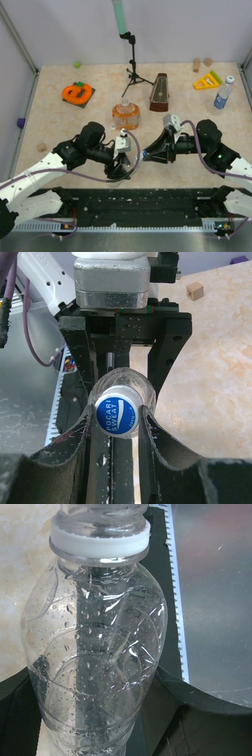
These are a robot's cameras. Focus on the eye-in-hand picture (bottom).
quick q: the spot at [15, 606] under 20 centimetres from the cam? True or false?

false

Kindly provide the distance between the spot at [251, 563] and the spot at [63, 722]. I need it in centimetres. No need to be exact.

48 centimetres

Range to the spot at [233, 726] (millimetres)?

54 millimetres

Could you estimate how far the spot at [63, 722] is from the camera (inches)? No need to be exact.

4 inches

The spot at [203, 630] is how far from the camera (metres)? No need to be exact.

0.38 metres

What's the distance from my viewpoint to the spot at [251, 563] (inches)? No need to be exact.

18 inches

